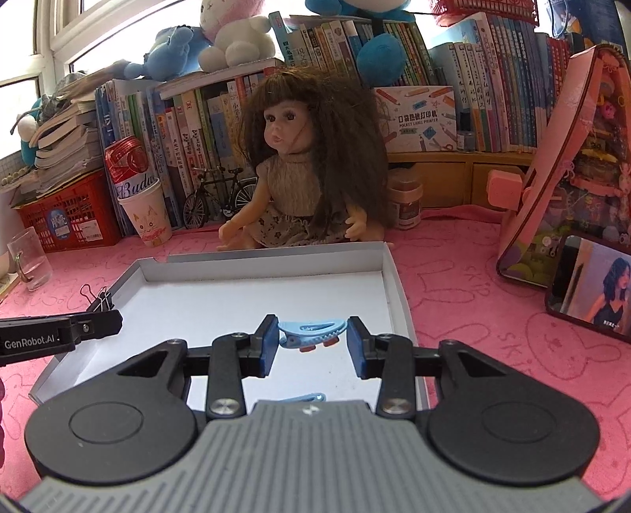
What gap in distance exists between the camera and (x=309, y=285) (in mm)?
296

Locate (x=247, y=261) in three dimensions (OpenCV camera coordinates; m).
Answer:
(-0.070, 0.011, 0.313)

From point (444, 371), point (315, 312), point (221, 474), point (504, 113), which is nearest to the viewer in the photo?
point (221, 474)

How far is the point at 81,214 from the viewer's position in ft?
1.51

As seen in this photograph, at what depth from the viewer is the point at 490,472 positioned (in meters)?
0.03

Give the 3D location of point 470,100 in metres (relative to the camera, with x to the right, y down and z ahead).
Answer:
(0.231, -0.219, 0.343)

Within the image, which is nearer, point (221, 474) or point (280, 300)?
point (221, 474)

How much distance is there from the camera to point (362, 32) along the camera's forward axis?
14.20 inches

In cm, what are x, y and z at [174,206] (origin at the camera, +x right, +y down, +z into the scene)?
(-24.5, -7.9, 48.2)

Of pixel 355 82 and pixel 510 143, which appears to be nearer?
pixel 355 82

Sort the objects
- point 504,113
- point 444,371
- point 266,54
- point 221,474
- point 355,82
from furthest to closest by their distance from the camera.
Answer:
point 266,54, point 504,113, point 355,82, point 444,371, point 221,474

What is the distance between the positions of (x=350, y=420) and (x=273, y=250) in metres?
0.26

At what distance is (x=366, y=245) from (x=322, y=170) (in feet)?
0.33

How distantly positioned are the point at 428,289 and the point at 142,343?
0.28m

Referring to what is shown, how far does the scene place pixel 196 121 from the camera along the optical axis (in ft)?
1.40

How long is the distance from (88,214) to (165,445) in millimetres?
605

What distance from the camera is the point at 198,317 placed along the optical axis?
27.2cm

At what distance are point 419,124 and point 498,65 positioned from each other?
0.18 metres

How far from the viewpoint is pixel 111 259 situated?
0.42 meters

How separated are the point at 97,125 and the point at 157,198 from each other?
210 millimetres

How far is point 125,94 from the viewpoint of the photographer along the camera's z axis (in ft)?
1.26

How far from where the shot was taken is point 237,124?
0.43 meters

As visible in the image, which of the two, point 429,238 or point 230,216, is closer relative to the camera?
point 429,238
